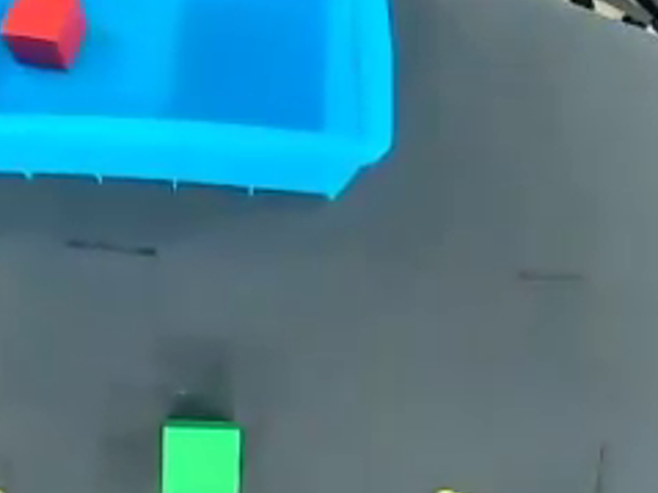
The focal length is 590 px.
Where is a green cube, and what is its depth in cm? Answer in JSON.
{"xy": [202, 461], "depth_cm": 21.5}
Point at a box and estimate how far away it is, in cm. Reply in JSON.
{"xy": [100, 152], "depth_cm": 21.3}
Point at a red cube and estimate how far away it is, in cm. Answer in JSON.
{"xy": [45, 23], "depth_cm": 22.9}
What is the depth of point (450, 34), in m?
0.278
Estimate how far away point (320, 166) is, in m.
0.219
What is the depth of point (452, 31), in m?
0.279
